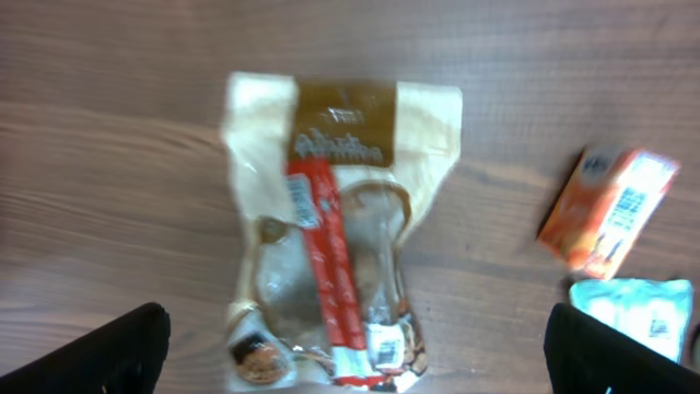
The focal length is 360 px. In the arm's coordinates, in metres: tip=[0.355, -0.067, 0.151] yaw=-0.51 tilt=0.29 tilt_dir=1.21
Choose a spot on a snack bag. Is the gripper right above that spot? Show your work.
Snack bag: at (618, 185)
Where the gripper would land: (359, 213)
Gap right in the image ~ 0.144 m
Gap up in the image ~ 0.023 m
Image right, in the arm's axes = (cos(yaw), sin(yaw)) = (cos(-0.51), sin(-0.51)) = (0.873, -0.488)
Image up, in the arm's axes = (-sin(yaw), cos(yaw)) = (0.488, 0.873)
Move = gap right * image right + gap up * image up = 0.144 * (0.873, -0.488) + 0.023 * (0.488, 0.873) = (0.137, -0.050) m
New position = tip + move = (0.355, -0.067) + (0.137, -0.050) = (0.492, -0.117) m
Distance to move = sqrt(0.137**2 + (-0.050)**2) = 0.146 m
Lined up (within 0.02 m)? 0.146 >= 0.02, so no
